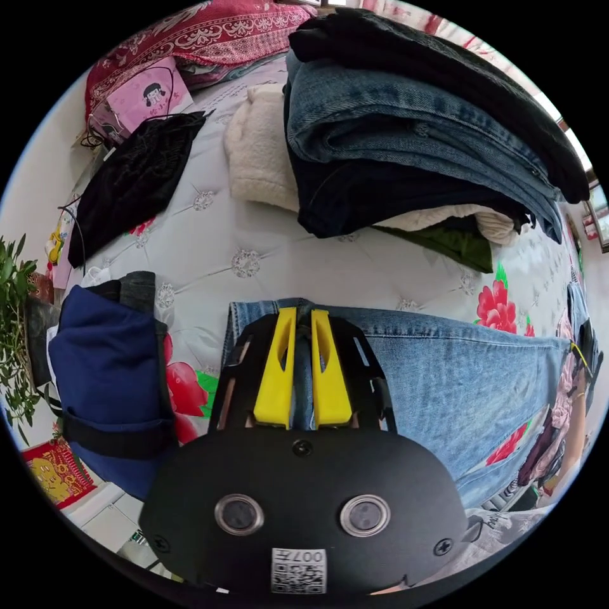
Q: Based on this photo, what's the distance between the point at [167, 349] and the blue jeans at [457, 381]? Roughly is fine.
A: About 46 cm.
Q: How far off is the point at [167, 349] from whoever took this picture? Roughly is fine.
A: 21 cm from the camera.
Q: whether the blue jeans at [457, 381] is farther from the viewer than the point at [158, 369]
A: Yes
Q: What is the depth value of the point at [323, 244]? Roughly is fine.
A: About 22 cm.
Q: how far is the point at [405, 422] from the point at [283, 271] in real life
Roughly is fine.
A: I get 28 cm.
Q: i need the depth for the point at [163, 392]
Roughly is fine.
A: Maybe 19 cm.
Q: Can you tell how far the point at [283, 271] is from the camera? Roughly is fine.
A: Maybe 22 cm.
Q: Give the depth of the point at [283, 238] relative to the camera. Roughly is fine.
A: 22 cm or so.
